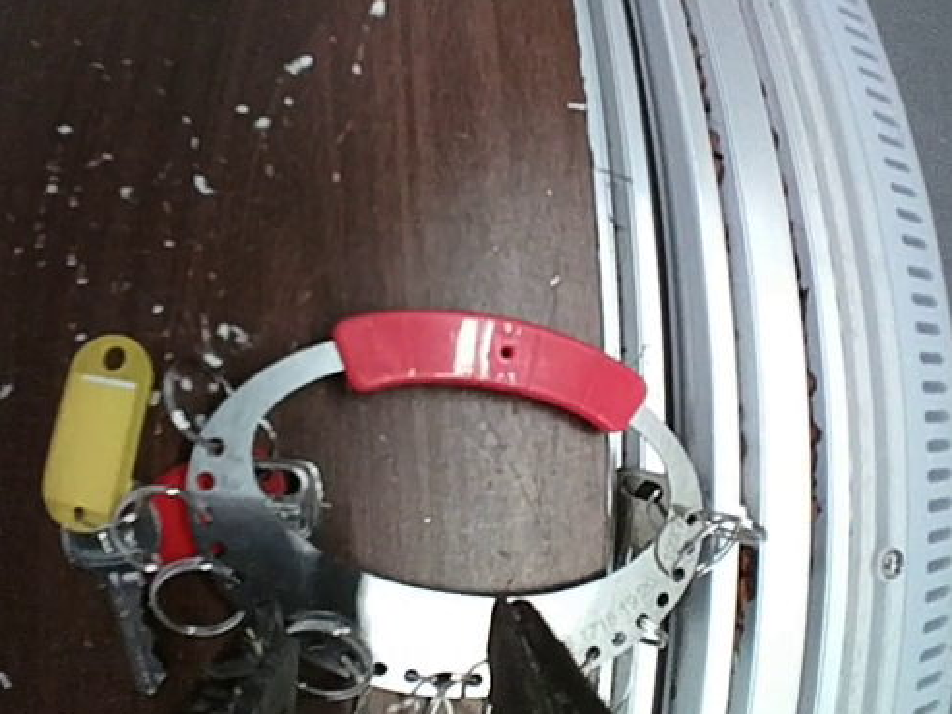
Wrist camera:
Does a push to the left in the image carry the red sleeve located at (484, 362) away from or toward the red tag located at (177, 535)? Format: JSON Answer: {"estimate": "toward"}
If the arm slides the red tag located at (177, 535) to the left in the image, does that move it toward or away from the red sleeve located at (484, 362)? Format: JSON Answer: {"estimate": "away from"}
